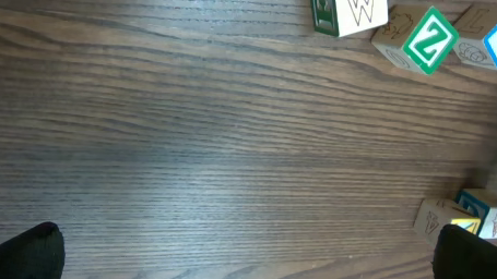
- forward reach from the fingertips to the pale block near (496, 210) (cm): 14.0
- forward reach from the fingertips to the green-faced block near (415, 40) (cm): 13.1
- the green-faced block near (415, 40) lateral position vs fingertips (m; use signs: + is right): 0.099
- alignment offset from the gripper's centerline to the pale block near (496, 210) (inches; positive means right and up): (7.6, -4.3)
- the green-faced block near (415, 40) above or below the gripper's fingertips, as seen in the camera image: above
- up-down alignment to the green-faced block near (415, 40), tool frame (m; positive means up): 0.023
